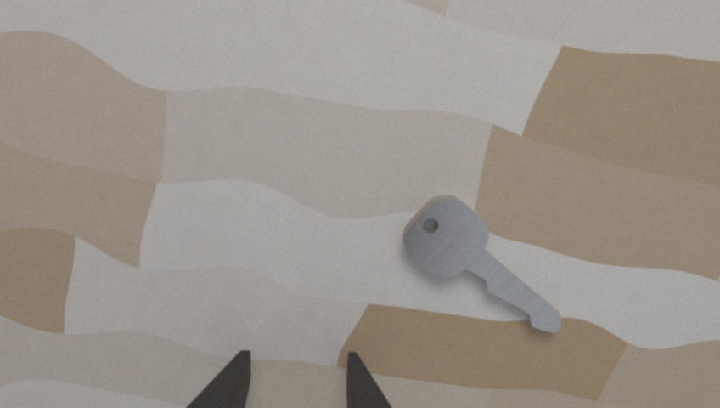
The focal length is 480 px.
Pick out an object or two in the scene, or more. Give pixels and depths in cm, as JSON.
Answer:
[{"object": "key", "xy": [468, 252], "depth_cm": 12.2}]

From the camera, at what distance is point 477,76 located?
111 millimetres

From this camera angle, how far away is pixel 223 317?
12.9cm

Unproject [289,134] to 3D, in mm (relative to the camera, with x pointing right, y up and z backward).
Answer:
(-16, 16, -114)

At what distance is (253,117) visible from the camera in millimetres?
112

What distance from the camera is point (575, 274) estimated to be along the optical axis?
12.8cm

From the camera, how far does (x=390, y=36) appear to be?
10.7 centimetres

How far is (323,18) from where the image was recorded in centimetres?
10.5

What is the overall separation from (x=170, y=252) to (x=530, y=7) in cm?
10.3

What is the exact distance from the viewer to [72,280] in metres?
0.124

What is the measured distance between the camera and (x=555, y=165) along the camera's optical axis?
0.388 ft

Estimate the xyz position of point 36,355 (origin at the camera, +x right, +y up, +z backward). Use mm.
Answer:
(-88, -41, -131)
